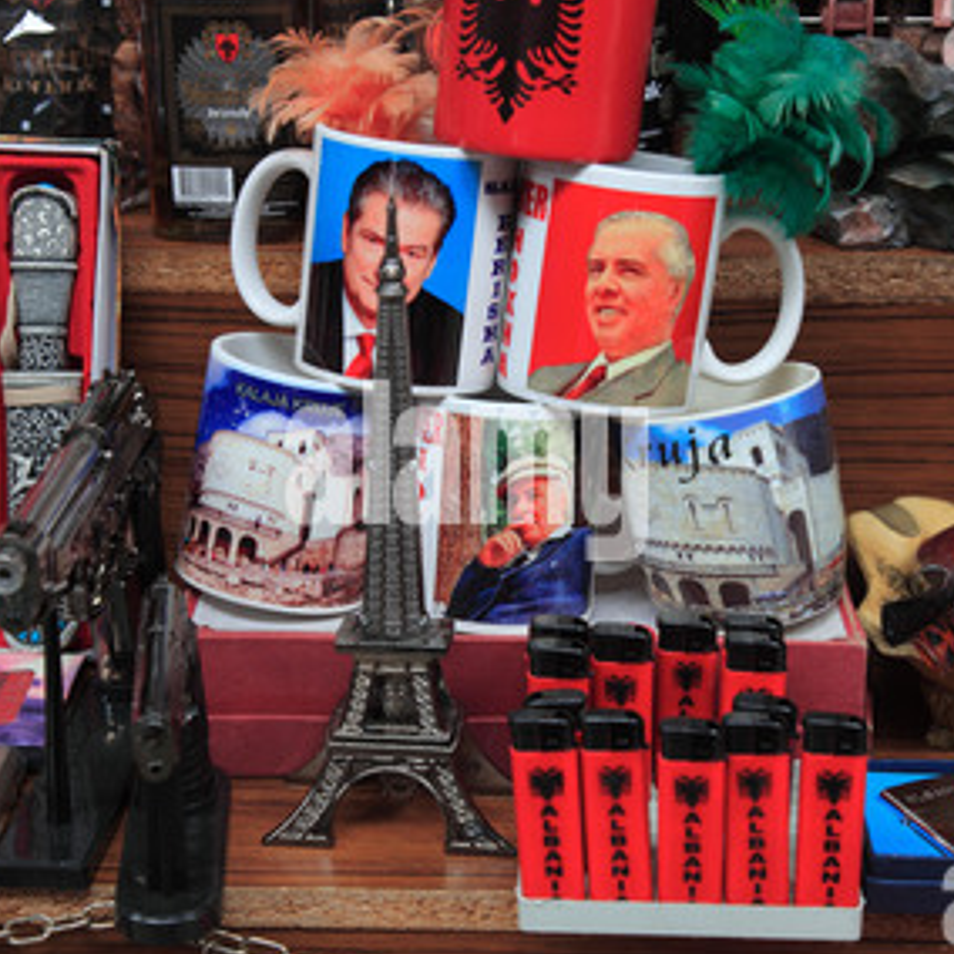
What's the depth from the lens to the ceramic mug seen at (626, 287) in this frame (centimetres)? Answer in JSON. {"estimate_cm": 108.6}
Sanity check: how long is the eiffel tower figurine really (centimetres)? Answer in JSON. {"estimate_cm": 25.3}
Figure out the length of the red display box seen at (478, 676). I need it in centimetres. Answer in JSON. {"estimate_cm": 26.4}
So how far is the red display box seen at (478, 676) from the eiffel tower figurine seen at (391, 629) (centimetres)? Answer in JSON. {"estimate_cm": 6.6}
